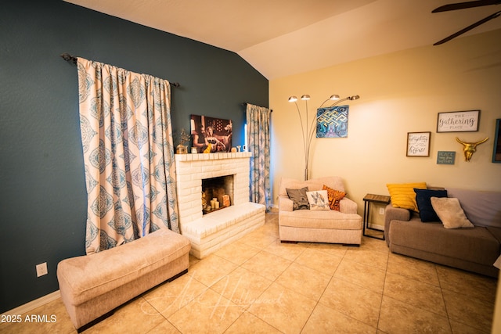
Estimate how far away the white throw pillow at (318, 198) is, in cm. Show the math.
Endpoints: (307, 199), (328, 199)
Real span ≈ 31.8 cm
Span in pixels = 328 − 307 = 21 px
Focal length ≈ 210 px
Distance from the camera = focal length × real span / span in pixels = 210 × 31.8 / 21 = 318.0 cm
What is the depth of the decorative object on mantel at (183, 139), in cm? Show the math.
Endpoints: (183, 128), (179, 154)
Real span ≈ 35.9 cm
Span in pixels = √((183 − 179)² + (154 − 128)²) = 26 px
Distance from the camera = focal length × real span / span in pixels = 210 × 35.9 / 26 = 290.0 cm
